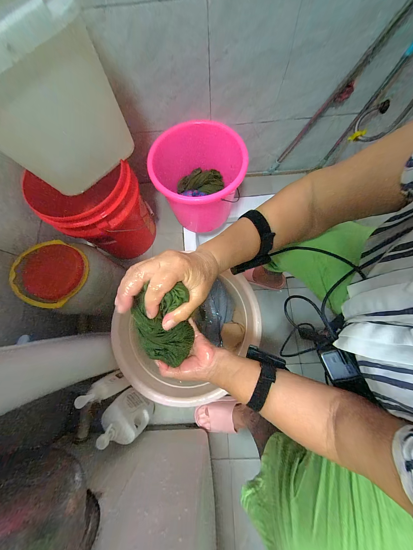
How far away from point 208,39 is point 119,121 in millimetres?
321

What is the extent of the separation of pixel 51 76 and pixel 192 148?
0.47 m

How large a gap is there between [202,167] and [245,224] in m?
0.65

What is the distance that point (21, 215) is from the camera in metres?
0.58

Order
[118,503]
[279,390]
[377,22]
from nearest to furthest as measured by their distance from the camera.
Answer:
[279,390]
[118,503]
[377,22]

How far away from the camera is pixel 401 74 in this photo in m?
0.57

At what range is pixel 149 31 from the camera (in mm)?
468

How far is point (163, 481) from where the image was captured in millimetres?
435

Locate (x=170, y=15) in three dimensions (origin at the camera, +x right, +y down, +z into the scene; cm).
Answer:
(-8.5, -61.5, 44.3)

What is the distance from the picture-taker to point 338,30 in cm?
50.6

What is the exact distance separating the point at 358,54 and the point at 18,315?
1249 millimetres

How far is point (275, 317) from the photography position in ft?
2.53

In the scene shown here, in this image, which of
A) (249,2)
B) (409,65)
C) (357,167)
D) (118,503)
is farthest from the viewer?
(409,65)

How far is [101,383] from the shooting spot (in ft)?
1.89

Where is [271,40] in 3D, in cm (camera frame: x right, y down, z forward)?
(18.2, -65.8, 52.6)

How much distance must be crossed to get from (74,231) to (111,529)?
0.67 metres

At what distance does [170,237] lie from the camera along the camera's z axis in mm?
899

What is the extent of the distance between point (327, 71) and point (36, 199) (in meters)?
0.99

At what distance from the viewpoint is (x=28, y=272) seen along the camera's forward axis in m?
0.50

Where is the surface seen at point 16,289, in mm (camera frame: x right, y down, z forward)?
(-491, 38, 485)

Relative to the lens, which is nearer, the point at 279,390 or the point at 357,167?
the point at 357,167

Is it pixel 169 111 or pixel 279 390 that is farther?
pixel 169 111

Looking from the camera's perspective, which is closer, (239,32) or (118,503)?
(118,503)
